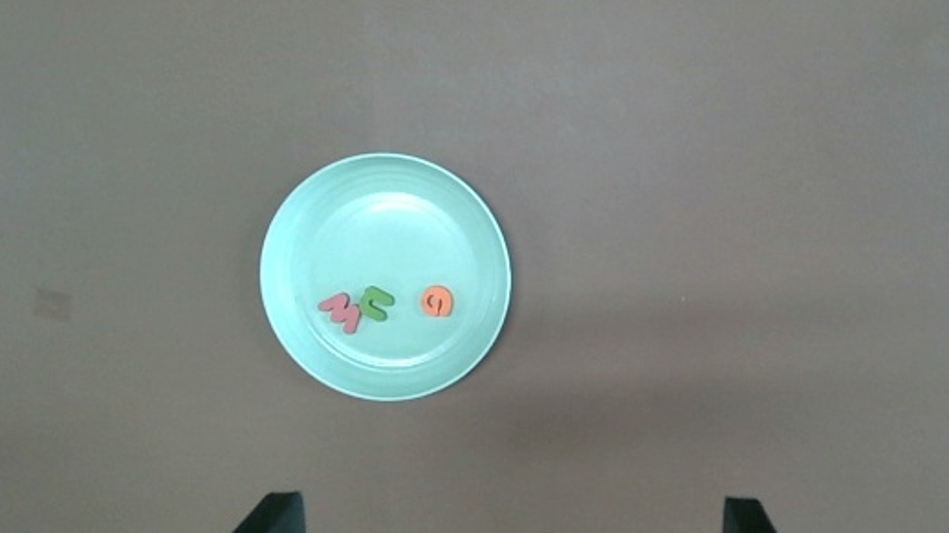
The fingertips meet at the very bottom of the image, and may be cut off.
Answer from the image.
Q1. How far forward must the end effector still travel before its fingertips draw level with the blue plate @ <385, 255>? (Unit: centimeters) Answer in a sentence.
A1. The forward distance from the fingertips along the tool axis to the blue plate @ <385, 255> is 42.2 cm.

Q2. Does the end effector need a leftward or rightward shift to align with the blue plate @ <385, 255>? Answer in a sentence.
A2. Relative to the gripper, the blue plate @ <385, 255> is on the left.

